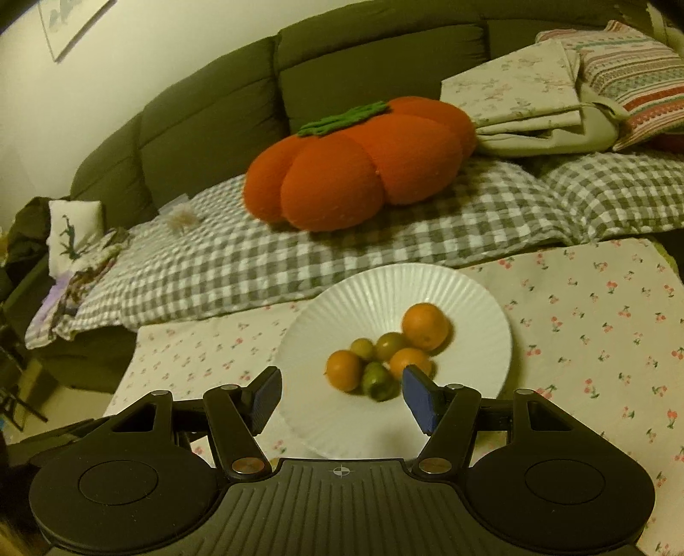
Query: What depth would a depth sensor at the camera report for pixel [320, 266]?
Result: 15.7 inches
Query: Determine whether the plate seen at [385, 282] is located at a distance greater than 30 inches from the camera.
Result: no
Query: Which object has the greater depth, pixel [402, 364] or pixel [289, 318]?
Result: pixel [289, 318]
